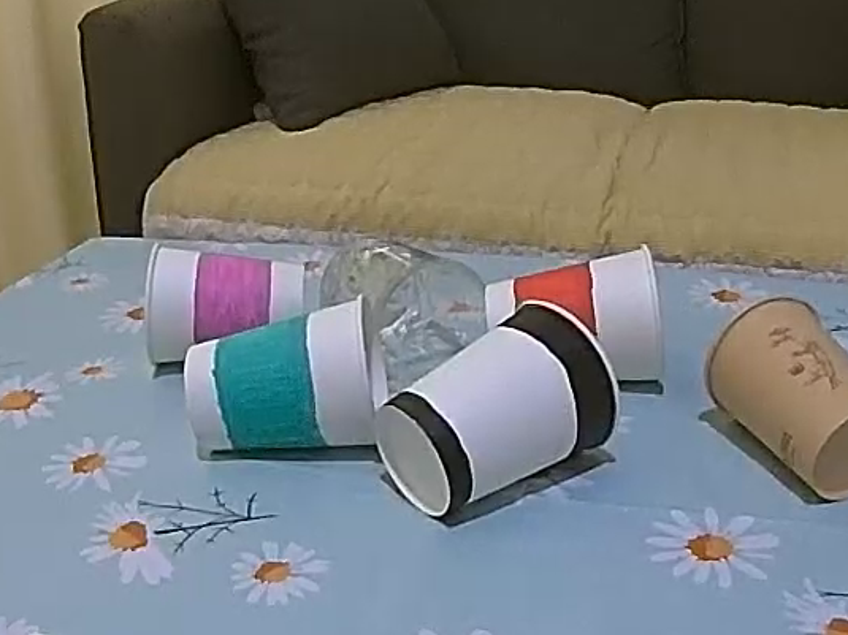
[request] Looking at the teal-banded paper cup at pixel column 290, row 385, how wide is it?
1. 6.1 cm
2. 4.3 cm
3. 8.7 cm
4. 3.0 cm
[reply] 1.
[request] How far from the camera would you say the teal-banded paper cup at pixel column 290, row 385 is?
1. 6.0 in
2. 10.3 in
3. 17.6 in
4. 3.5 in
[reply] 3.
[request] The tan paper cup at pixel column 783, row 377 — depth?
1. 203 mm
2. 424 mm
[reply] 2.
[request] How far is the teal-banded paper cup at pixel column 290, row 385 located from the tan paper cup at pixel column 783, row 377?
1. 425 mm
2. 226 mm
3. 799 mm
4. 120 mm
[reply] 2.
